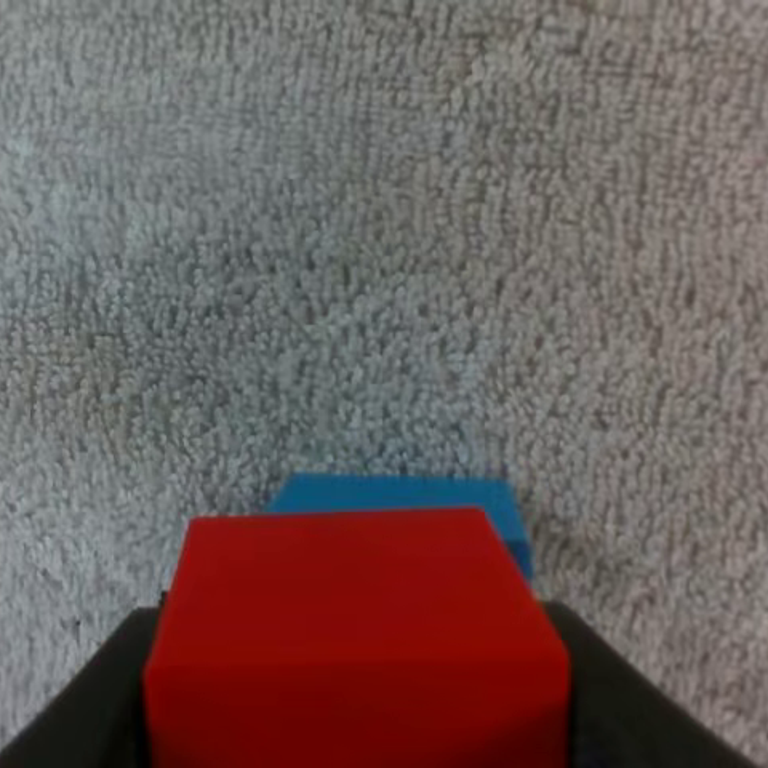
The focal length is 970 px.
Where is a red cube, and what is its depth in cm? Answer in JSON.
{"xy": [370, 639], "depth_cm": 9.2}
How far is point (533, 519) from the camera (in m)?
0.174
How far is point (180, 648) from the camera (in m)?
0.092
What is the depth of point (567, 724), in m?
0.090
